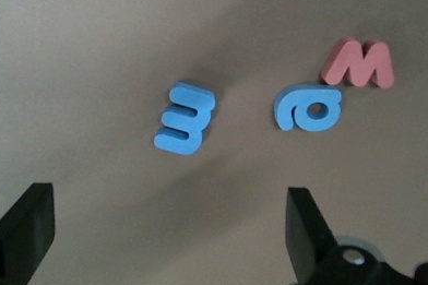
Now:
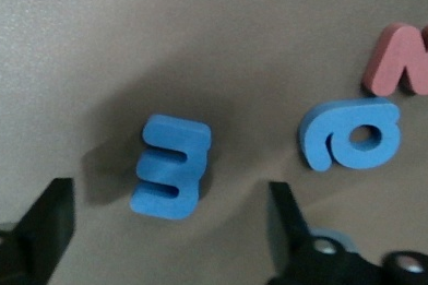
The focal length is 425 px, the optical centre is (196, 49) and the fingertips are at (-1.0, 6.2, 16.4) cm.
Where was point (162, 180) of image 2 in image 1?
[178, 127]
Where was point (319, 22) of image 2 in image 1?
[297, 30]
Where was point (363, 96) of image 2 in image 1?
[319, 83]
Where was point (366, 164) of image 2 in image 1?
[316, 128]
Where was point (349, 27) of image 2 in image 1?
[316, 36]
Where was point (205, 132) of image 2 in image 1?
[211, 97]
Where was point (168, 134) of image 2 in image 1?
[186, 97]
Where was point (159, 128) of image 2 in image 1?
[181, 92]
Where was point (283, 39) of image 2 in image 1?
[271, 39]
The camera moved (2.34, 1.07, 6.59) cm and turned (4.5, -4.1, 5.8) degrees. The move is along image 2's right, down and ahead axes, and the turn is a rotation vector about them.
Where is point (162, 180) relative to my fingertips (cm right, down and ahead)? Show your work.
Same point in image 1: (178, 127)
Lens distortion: small
With the camera's turn undone = (178, 127) rotated by (-4.5, 4.1, -5.8) degrees = (218, 162)
Disparity in x = 218 - 162 = 56 px
Pixels from centre = 218 - 196 = 22 px
Depth = (focal length * move right - pixels from centre * move ahead) / disparity = (425 * 2.34 - 22 * 6.59) / 56 = (994.5 - 144.98) / 56 = 849.52 / 56 = 15.2 cm
Right of the camera = (x - centre x) * depth / focal length = (162 - 196) * 15.2 / 425 = -1.2 cm
Down from the camera = (y - centre y) * depth / focal length = (180 - 49) * 15.2 / 425 = 4.7 cm
Offset = (right, down, depth) - fingertips = (-1.2, 4.7, 15.2) - (-1.0, 6.2, 16.4) = (-0.2, -1.5, -1.2) cm
Between the fingers? maybe
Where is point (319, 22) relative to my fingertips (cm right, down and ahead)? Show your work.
Same point in image 1: (297, 30)
Lens distortion: small
With the camera's turn undone = (297, 30) rotated by (-4.5, 4.1, -5.8) degrees = (329, 51)
Disparity in y = 51 - 22 = 29 px
Pixels from centre = 51 - 49 = 2 px
Depth = (focal length * move down - pixels from centre * move ahead) / disparity = (425 * 1.07 - 2 * 6.59) / 29 = (454.75 - 13.18) / 29 = 441.57 / 29 = 15.2 cm
Right of the camera = (x - centre x) * depth / focal length = (319 - 196) * 15.2 / 425 = 4.4 cm
Down from the camera = (y - centre y) * depth / focal length = (22 - 49) * 15.2 / 425 = -1.0 cm
Offset = (right, down, depth) - fingertips = (4.4, -1.0, 15.2) - (-1.0, 6.2, 16.4) = (5.4, -7.2, -1.2) cm
Between the fingers? no
